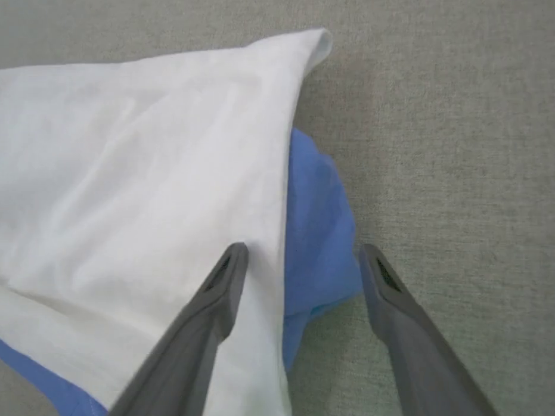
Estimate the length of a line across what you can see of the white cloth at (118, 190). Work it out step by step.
Physical span ~ 19.4 cm
Edge pixels: (96, 398), (132, 62)
Span in the image = sqrt((132 - 96)**2 + (398 - 62)**2) = 338 px
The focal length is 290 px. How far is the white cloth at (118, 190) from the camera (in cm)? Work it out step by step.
Depth = focal length * physical span / span in the image = 290 * 19.4 / 338 = 16.6 cm
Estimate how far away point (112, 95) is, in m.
0.178
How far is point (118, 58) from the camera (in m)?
0.217
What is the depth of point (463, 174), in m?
0.132
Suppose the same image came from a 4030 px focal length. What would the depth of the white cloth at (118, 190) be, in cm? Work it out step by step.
Depth = focal length * physical span / span in the image = 4030 * 19.4 / 338 = 231.3 cm
